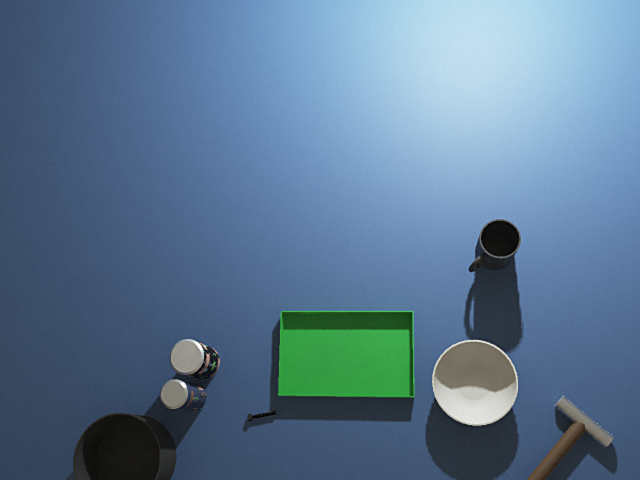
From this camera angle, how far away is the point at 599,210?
145.1 cm

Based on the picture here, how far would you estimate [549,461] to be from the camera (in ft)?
4.343

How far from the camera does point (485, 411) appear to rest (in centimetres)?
136.8

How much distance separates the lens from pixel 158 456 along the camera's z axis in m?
1.435

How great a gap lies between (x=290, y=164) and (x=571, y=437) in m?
0.767

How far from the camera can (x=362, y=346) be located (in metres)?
1.440

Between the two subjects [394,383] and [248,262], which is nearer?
[394,383]

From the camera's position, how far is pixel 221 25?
1666mm

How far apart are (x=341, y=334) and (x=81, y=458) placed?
1.793ft

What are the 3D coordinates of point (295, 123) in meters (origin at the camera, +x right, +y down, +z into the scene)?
(-0.053, -0.251, 1.582)

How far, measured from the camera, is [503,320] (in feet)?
4.663

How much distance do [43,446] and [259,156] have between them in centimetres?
73.6

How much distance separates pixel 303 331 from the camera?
146.2cm

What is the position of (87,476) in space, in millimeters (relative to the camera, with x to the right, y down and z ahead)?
(-442, 449, 1396)

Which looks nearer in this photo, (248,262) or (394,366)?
(394,366)

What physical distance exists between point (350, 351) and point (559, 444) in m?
0.418

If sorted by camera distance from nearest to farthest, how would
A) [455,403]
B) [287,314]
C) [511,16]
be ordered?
[455,403] → [287,314] → [511,16]
